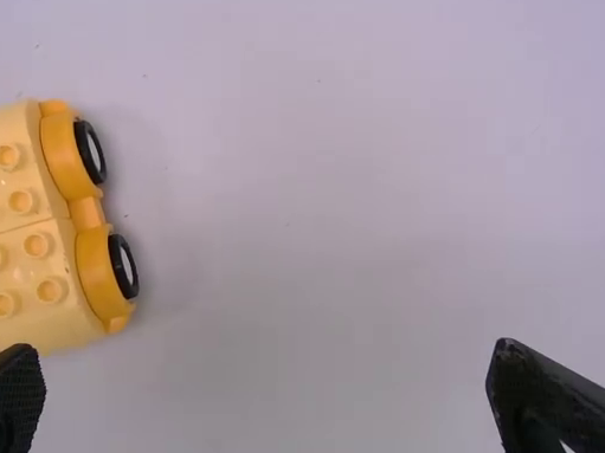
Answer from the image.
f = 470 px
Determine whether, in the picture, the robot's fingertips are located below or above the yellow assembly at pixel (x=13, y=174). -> Below.
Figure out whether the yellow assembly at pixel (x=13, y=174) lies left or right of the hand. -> Left.
